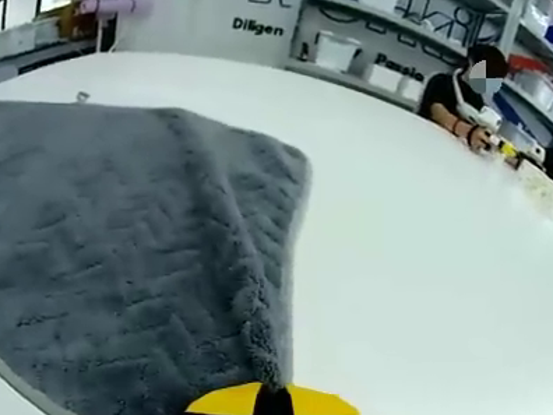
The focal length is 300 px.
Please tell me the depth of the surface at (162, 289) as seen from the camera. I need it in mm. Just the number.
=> 142
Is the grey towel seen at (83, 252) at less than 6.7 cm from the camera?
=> no
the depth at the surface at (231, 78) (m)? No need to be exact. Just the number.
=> 0.64
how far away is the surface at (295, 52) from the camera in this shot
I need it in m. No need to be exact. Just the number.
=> 2.38
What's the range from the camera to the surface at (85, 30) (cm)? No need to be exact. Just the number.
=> 201
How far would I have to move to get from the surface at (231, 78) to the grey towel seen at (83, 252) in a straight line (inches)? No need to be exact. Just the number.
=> 23
